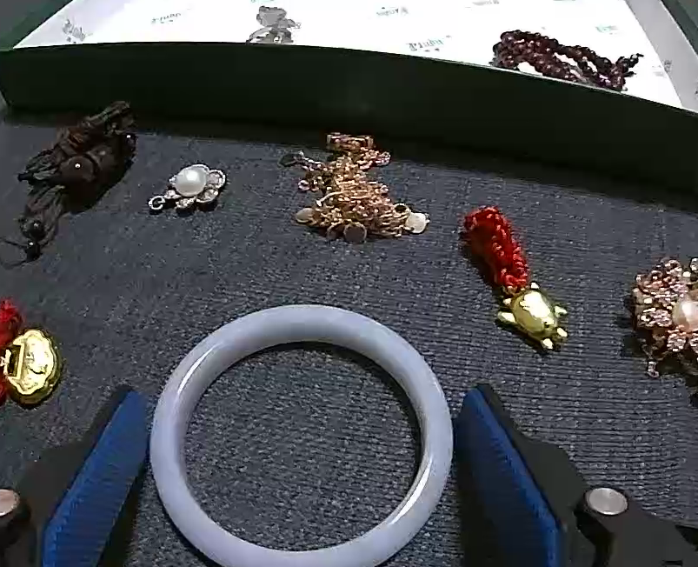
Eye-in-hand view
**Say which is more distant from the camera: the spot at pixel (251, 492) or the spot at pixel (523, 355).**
Probably the spot at pixel (523, 355).

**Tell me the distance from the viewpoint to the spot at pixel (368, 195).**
About 6.6 in.

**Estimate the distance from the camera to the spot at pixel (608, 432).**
I'd estimate 4.8 in.

